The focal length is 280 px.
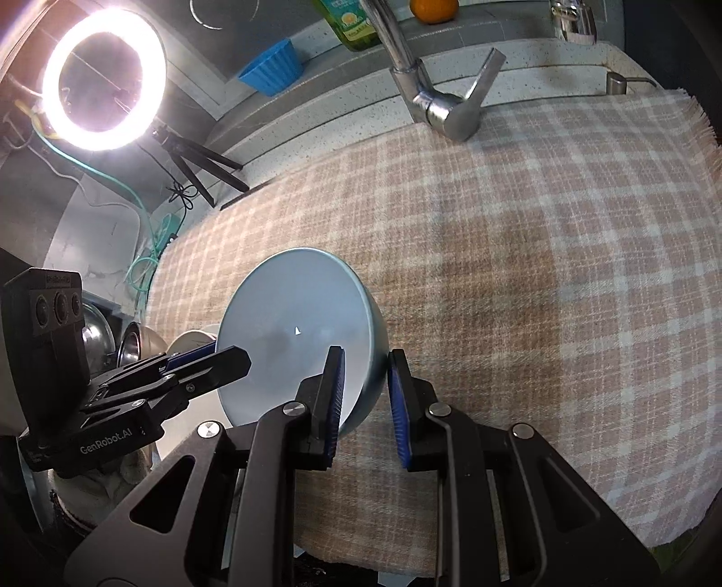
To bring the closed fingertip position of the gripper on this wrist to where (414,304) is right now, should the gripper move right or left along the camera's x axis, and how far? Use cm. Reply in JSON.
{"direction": "right", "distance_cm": 3.7}

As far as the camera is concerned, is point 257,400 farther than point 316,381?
Yes

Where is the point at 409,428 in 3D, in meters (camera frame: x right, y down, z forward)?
(0.014, 0.041, 0.072)

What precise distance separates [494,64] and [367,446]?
1.066 ft

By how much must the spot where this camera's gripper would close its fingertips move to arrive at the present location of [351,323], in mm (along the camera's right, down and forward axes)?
(-7, -17, 14)

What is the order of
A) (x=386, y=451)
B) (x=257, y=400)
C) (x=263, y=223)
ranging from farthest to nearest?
(x=263, y=223), (x=386, y=451), (x=257, y=400)

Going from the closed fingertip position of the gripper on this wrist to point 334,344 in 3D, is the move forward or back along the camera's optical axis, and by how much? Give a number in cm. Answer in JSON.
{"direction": "forward", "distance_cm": 2.2}

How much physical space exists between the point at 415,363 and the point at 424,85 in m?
0.253

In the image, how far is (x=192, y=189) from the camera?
556 mm

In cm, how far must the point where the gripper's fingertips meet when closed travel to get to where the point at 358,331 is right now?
1.7

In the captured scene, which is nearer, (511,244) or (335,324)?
(335,324)

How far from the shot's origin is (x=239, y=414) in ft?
0.438

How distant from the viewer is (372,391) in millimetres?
108

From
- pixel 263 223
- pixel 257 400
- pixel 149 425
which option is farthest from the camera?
pixel 263 223

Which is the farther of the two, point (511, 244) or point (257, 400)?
point (511, 244)

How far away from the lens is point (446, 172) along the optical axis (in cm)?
22.7

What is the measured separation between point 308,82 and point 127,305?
699mm

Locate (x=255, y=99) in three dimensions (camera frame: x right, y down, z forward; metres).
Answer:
(-0.209, -0.362, 0.423)

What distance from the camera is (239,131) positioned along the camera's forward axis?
428 mm

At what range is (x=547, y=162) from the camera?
7.26 inches

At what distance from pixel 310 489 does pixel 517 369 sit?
0.620ft

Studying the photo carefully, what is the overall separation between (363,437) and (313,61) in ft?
1.812

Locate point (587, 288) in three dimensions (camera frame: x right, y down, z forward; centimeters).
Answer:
(15.4, 0.2, 14.5)

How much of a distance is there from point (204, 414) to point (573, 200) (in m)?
0.392

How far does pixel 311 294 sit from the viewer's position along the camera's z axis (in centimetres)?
15.4

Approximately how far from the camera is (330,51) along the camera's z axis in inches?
14.29

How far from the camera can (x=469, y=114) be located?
203mm
